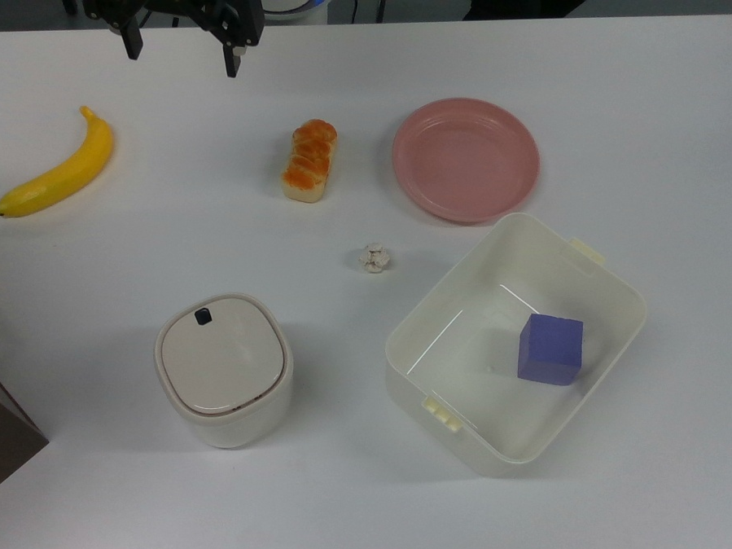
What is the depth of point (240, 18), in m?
0.590
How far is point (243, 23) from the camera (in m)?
0.594
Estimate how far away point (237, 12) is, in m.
0.585
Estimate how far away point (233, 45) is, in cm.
61.9
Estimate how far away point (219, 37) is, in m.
0.614
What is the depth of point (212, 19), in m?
0.597
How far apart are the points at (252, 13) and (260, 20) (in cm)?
2.5
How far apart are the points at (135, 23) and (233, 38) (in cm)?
10.2
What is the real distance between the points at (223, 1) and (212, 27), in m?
0.030
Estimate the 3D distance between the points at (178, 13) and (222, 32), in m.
0.038
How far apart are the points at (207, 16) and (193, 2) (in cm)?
1.6
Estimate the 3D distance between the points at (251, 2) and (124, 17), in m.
0.114
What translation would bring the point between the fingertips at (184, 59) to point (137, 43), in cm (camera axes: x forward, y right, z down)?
-0.6, -4.2, -1.3
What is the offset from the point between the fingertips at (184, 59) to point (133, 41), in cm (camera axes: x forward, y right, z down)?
-1.2, -4.3, -1.2
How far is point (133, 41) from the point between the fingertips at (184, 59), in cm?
4.7
